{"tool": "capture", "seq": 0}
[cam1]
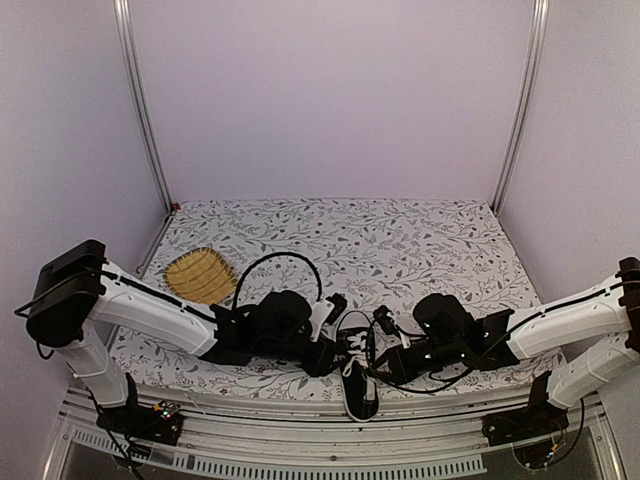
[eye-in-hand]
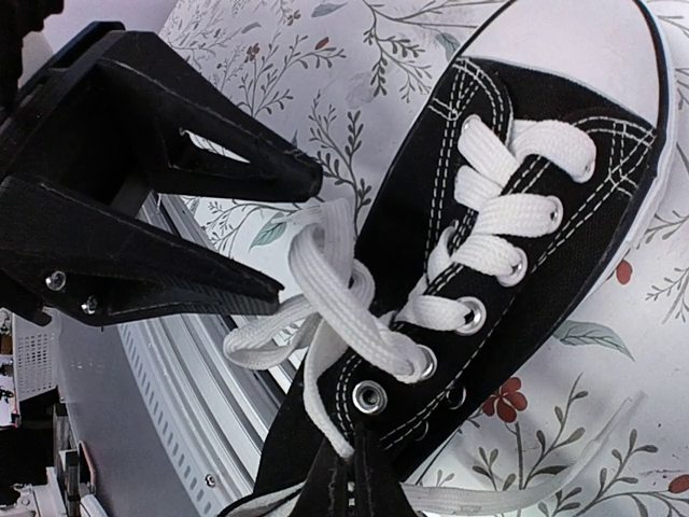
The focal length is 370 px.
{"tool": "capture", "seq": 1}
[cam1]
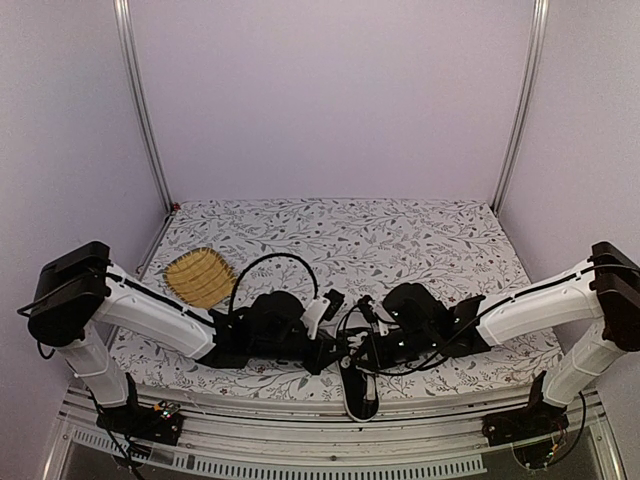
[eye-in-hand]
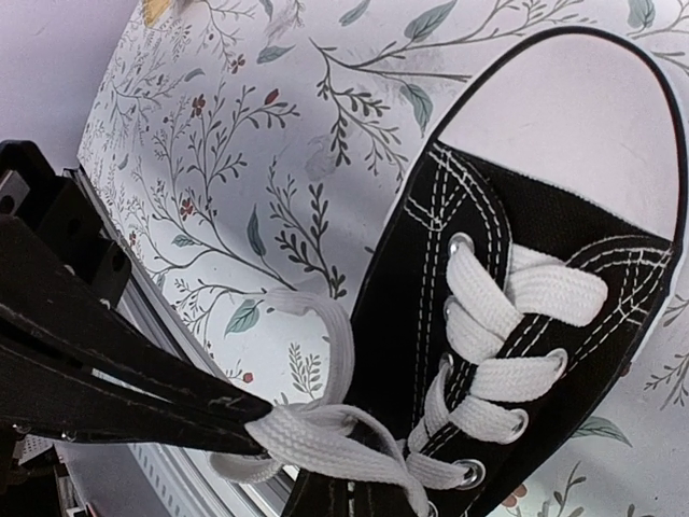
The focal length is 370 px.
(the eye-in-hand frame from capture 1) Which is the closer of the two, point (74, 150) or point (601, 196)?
Point (601, 196)
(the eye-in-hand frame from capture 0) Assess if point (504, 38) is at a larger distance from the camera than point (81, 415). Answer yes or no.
No
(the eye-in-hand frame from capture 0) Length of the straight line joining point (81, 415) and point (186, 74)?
23.5 in
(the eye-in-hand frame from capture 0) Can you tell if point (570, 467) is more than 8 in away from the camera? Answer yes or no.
No
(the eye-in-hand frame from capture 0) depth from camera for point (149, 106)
3.8 in
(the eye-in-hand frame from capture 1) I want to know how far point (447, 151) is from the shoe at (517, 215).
1.1 in
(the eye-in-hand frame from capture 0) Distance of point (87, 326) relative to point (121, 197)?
17.2 in
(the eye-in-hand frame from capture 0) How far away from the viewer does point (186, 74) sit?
3.7 in
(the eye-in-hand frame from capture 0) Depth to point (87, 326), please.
16.8 in
